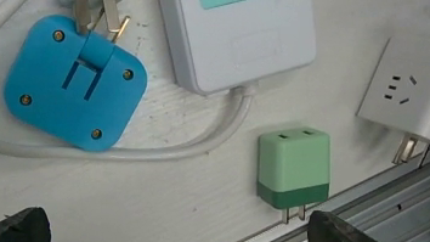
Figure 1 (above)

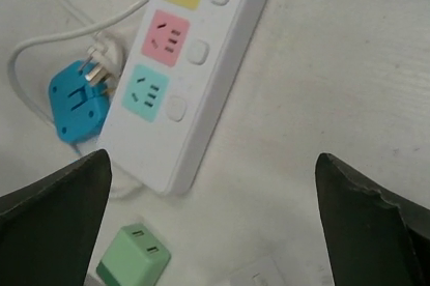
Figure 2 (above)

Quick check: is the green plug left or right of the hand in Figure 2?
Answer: left
